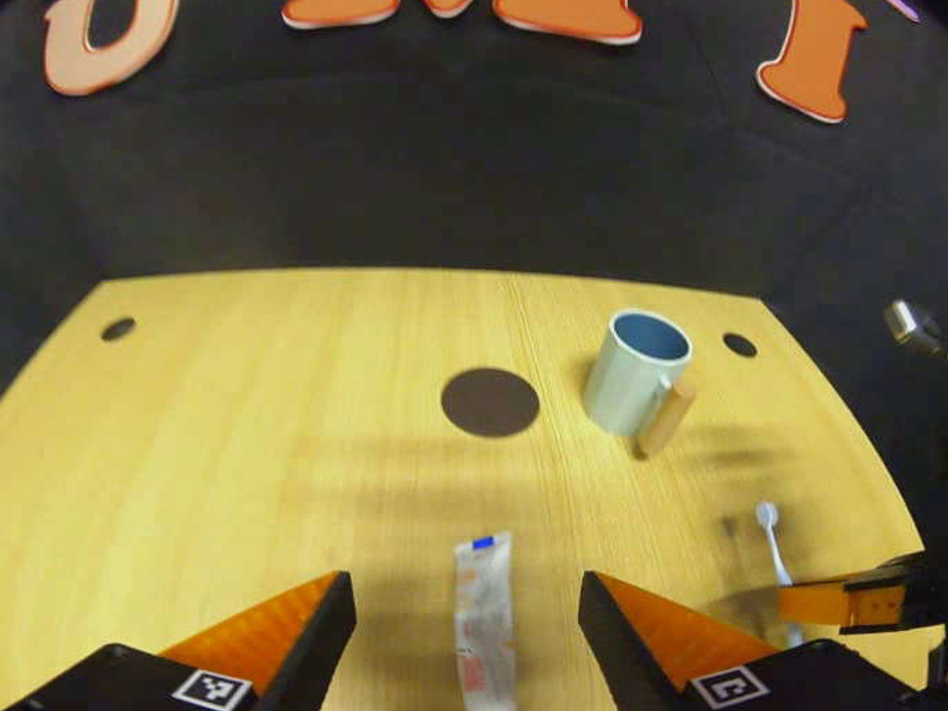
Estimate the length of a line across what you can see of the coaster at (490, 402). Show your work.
Actual size ≈ 8.6 cm
Edges: (442, 403), (540, 403)
Size in pixels = 540 - 442 = 98 px
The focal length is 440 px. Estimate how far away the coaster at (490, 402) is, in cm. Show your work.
Distance = focal length * actual size / size in pixels = 440 * 8.6 / 98 = 38.6 cm
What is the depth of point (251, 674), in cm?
7.0
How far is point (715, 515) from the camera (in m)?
0.303
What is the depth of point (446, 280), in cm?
53.3
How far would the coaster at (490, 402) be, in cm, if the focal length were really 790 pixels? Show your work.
Distance = focal length * actual size / size in pixels = 790 * 8.6 / 98 = 69.3 cm
